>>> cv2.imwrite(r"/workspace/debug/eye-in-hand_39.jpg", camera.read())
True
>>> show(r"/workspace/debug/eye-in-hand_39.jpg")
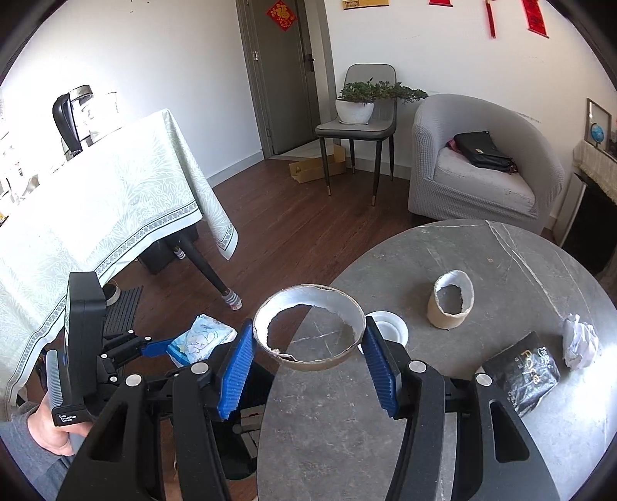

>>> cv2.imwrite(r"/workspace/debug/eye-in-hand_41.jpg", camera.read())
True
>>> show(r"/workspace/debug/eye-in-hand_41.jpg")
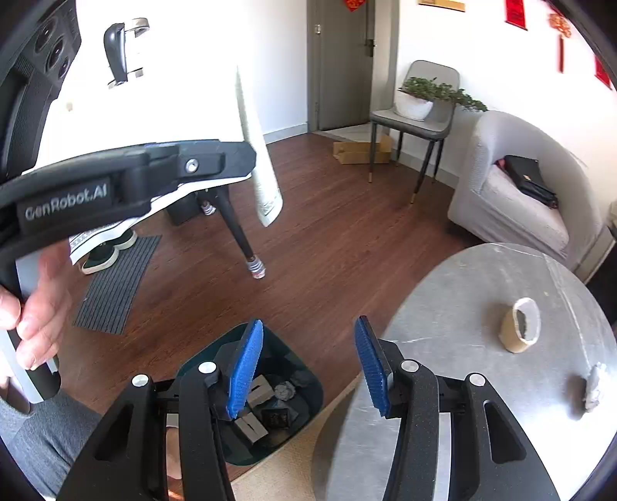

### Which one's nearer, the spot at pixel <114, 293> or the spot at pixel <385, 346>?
the spot at pixel <385, 346>

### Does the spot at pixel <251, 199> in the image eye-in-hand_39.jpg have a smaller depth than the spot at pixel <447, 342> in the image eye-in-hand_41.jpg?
nope

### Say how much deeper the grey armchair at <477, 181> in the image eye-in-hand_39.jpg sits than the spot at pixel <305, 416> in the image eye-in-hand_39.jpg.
0.589 m

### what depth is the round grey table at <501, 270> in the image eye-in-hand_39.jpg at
0.200 m

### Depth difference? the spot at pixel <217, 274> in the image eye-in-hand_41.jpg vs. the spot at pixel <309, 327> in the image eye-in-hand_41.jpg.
0.150 m

